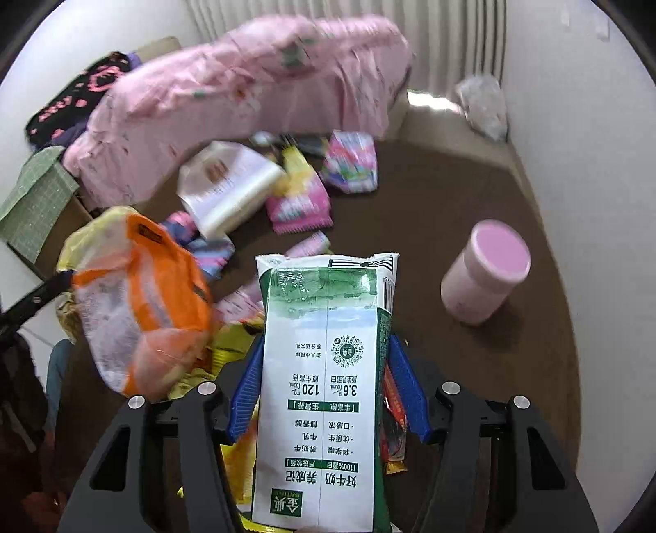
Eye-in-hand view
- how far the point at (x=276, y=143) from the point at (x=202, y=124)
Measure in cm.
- About 34.5 cm.
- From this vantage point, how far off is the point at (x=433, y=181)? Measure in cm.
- About 27.9 cm.
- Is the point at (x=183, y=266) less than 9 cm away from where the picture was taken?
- No.
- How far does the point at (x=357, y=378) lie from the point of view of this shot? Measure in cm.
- About 9.5 cm.
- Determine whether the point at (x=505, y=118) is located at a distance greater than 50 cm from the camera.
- Yes.
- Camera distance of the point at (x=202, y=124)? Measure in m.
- About 0.449 m.
